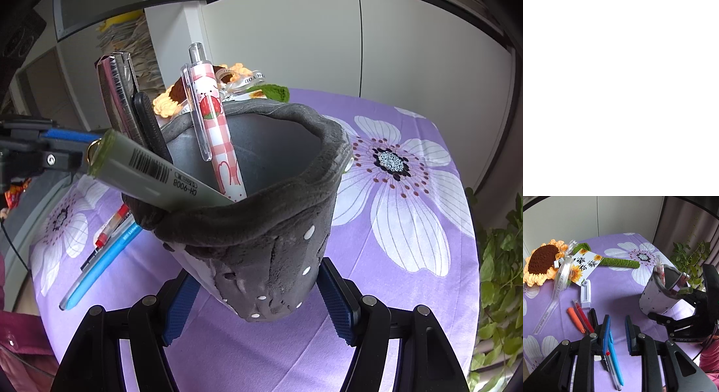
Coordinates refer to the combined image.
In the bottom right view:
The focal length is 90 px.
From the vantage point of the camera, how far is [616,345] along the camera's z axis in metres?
0.163

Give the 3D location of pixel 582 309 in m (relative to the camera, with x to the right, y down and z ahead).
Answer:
(-0.085, 0.034, 0.193)

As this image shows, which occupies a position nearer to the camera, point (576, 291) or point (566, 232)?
point (576, 291)

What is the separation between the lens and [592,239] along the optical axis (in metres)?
0.355

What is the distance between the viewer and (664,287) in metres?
0.120

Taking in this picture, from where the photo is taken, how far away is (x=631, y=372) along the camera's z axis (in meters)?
0.135

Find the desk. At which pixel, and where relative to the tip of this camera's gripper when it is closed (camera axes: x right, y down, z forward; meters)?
[615,280], offset (-0.011, -0.071, 0.115)

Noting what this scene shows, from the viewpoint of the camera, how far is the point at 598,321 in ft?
0.612

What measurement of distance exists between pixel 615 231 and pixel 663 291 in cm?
64.4

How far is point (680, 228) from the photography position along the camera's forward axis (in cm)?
48.3

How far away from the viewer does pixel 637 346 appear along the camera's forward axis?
0.069 meters

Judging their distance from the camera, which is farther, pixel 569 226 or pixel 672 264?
pixel 569 226

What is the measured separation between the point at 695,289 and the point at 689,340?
0.428 ft

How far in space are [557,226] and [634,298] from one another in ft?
1.948

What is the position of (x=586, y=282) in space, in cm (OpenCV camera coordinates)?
(-8.4, -2.7, 21.2)

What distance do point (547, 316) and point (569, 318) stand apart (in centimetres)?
7.0

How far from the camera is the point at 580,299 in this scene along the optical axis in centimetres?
20.8

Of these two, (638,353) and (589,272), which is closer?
(638,353)
